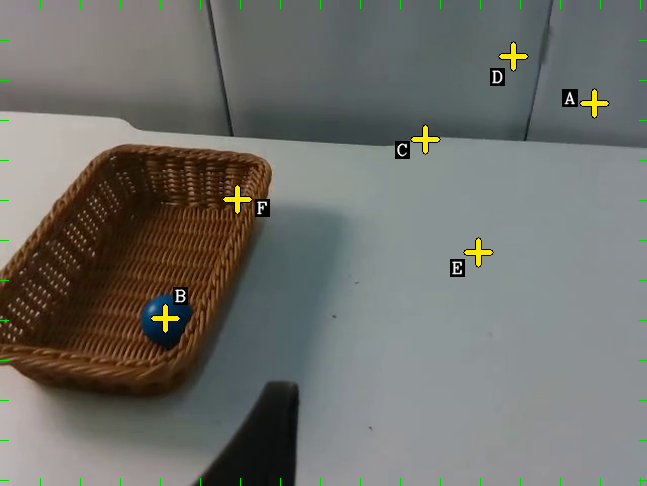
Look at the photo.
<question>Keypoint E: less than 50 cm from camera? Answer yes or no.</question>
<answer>no</answer>
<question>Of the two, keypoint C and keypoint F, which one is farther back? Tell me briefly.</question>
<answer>Farther: keypoint C</answer>
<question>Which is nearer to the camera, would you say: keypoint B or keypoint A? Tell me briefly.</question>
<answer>Should be keypoint B.</answer>
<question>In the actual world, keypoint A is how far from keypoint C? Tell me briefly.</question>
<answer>I'd say 20.0 cm.</answer>
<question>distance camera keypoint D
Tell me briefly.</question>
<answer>Keypoint D sits about 72.2 cm away.</answer>
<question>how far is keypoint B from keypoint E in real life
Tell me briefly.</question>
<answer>~30.0 cm</answer>
